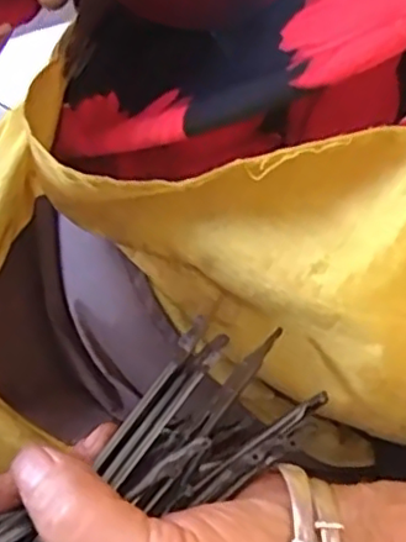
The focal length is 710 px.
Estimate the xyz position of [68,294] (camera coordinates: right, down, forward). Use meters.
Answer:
(-0.073, 0.013, 0.381)

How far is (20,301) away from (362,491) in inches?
9.11

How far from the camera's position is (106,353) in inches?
14.39

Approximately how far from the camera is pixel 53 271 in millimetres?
395

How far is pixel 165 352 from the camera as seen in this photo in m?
0.341

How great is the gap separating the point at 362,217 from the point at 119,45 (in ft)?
0.402

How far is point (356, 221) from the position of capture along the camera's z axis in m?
0.235

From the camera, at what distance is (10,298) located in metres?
0.389

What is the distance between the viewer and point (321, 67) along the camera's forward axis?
208 millimetres

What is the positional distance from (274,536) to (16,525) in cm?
7.5

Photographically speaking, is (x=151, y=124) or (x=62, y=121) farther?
(x=62, y=121)

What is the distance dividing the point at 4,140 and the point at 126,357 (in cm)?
16.8

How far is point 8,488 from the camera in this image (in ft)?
0.698

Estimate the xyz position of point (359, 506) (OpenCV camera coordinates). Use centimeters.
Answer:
(4.9, 7.4, 22.0)

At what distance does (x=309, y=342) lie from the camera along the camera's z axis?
0.284 m

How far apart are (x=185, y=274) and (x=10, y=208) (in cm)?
12.4

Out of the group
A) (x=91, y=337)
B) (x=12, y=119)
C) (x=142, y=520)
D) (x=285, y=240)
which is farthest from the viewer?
(x=12, y=119)

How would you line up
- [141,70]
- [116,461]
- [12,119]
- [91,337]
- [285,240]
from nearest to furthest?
1. [116,461]
2. [285,240]
3. [141,70]
4. [91,337]
5. [12,119]

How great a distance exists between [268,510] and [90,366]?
19.1 centimetres

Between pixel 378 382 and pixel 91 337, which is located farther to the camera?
pixel 91 337

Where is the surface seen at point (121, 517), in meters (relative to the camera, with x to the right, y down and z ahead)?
(-0.022, 0.066, 0.186)

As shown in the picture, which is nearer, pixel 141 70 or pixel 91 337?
pixel 141 70

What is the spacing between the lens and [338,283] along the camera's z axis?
9.68 inches
